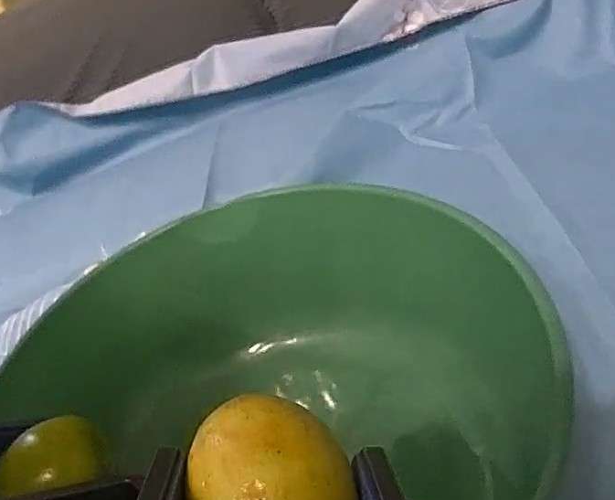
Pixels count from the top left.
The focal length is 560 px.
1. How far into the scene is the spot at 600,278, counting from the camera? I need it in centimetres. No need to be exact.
Depth: 25 centimeters.
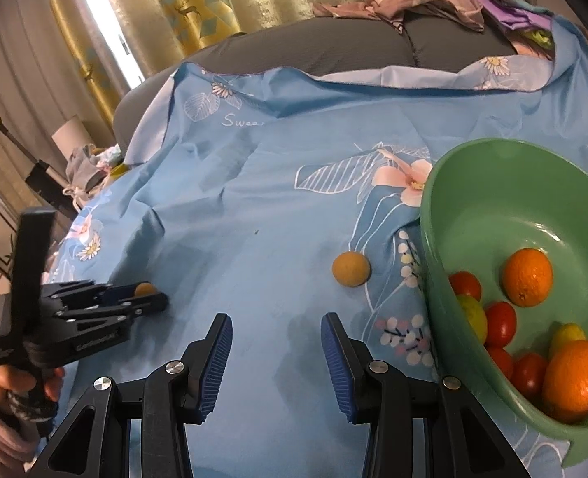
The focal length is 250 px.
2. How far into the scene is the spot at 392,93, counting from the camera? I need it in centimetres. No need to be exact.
Depth: 40 centimeters.
